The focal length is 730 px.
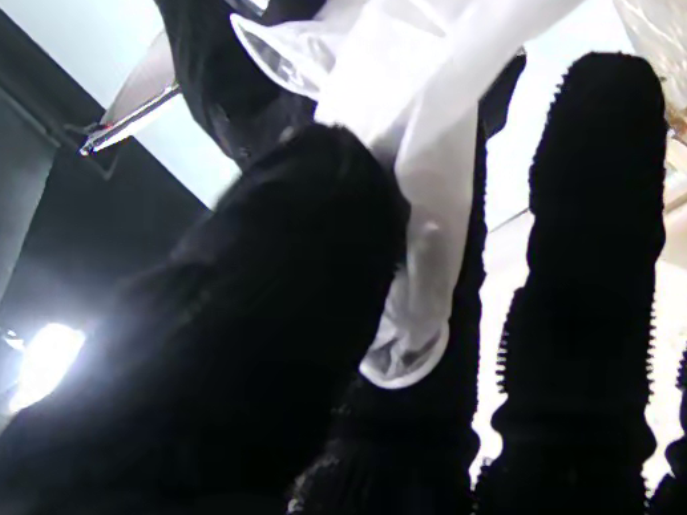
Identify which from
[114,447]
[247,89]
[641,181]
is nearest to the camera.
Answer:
[114,447]

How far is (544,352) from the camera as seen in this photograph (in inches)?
4.13

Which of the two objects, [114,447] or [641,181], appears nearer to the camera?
[114,447]

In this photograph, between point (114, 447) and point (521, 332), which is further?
point (521, 332)

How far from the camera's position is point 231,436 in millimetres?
65

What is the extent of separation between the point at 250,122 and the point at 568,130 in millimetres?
115

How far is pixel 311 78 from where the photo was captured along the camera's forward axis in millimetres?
170

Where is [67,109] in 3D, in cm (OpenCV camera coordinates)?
(-128.6, -71.5, 386.3)

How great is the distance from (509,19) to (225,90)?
0.12 meters

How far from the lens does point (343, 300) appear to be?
0.07 meters

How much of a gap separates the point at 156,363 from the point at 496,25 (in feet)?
0.22

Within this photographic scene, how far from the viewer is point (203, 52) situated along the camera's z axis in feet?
0.69

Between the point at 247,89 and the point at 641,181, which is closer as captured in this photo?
the point at 641,181

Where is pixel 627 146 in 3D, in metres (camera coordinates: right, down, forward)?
(0.043, -0.017, 0.103)

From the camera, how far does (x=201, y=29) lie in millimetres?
211

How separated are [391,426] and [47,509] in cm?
5.9

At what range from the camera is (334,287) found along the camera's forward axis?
7.2 cm

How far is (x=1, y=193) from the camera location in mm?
3338

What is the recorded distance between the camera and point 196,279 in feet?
0.23

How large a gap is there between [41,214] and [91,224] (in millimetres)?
194

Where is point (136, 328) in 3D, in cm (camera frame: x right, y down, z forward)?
(-1.8, 0.6, 7.0)

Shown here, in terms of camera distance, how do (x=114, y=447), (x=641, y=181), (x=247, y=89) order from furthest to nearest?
(x=247, y=89), (x=641, y=181), (x=114, y=447)
